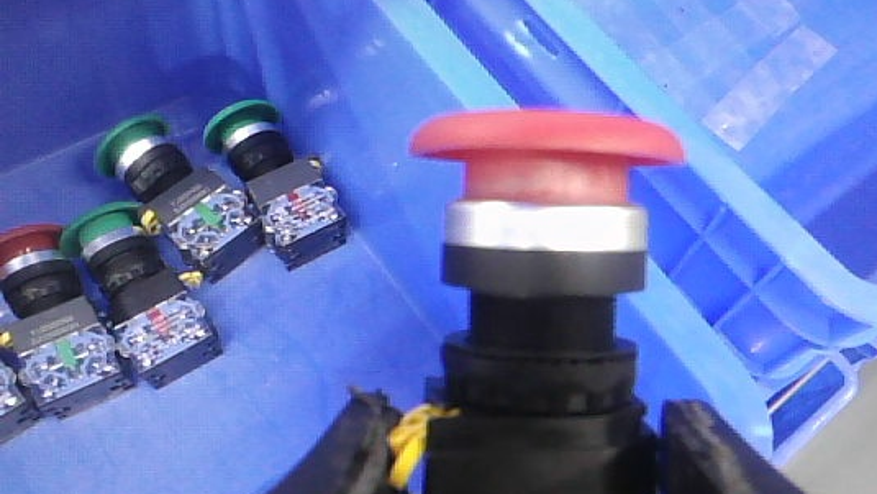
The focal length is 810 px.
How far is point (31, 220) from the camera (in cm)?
38.0
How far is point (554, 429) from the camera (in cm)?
10.4
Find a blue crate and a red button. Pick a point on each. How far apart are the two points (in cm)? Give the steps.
Blue crate: pixel (297, 12), depth ≈ 32.9 cm
Red button: pixel (545, 143), depth ≈ 10.2 cm
Offset in the image plane ≈ 13.0 cm
Depth offset = 32.9 − 10.2 = 22.7 cm
Total distance = √(offset in the image plane² + depth offset²) = √(13.0² + 22.7²) = 26.2 cm
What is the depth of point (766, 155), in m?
0.50
